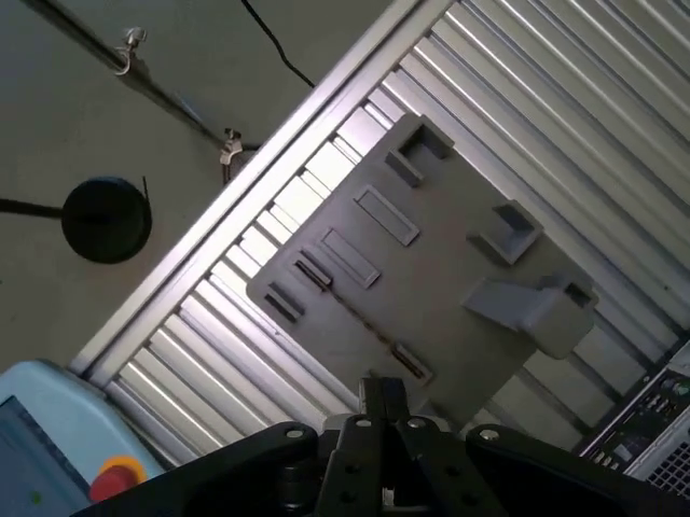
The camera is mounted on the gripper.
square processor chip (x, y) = not in frame
grey fixture plate pixel = (430, 269)
the spot at (483, 167) depth value = 35.9 cm
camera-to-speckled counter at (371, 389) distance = no speckled counter visible
the spot at (554, 473) depth estimate = 9.8 cm
